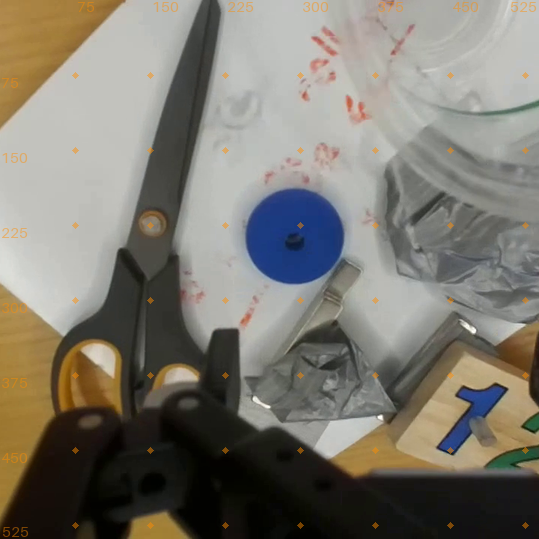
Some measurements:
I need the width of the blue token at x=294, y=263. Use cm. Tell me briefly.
About 3.7 cm across.

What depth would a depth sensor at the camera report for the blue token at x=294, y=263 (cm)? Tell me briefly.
21.1 cm, roughly.

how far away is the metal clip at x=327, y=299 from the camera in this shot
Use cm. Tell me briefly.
22.1 cm.

